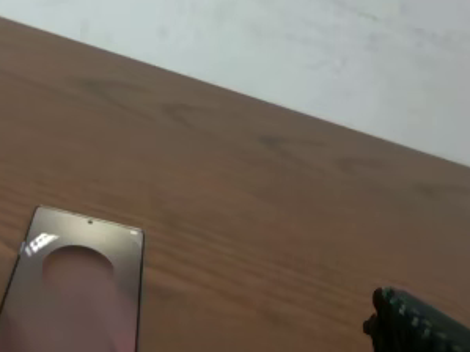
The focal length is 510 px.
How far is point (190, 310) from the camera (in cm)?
32.1
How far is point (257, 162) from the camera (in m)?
0.506
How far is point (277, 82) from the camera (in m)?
0.635
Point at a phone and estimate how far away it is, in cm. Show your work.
Position in the image: (63, 341)
Opposite edges: (1, 312), (137, 323)
Size in the image = sqrt((137 - 1)**2 + (323 - 312)**2) = 136 px
Actual size ~ 7.7 cm
Depth = focal length * actual size / size in the image = 510 * 7.7 / 136 = 28.9 cm
